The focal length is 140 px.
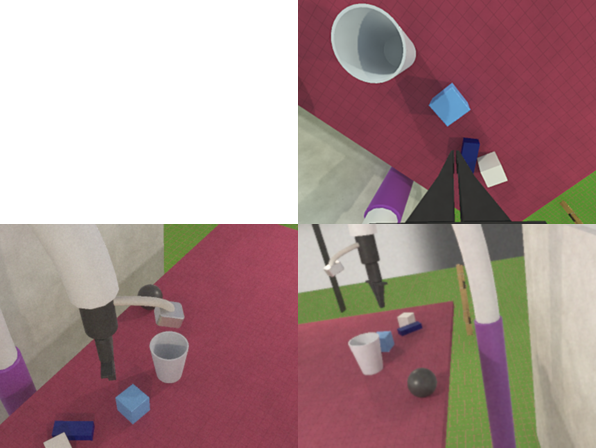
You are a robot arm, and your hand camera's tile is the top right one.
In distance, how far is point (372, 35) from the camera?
19.8cm

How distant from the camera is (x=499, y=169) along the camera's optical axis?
0.270m

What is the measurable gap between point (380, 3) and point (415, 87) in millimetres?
143

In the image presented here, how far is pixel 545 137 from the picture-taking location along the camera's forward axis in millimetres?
290

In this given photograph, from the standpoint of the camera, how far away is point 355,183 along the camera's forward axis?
552 millimetres

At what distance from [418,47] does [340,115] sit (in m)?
0.210

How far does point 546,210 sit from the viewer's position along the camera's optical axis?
4.701ft

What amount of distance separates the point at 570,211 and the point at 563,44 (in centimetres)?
177.5

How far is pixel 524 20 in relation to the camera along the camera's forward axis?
217 millimetres

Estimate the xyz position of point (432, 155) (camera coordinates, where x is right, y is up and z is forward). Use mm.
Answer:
(-30, -96, 315)

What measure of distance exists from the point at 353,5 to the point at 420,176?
32.6 cm

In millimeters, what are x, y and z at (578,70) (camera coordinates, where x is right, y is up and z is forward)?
(245, 78, 240)

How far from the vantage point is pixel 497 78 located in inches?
9.88

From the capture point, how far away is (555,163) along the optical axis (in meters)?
0.311

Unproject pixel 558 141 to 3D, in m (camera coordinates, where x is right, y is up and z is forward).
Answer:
(0.245, -0.063, 0.291)

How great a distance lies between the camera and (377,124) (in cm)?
29.3
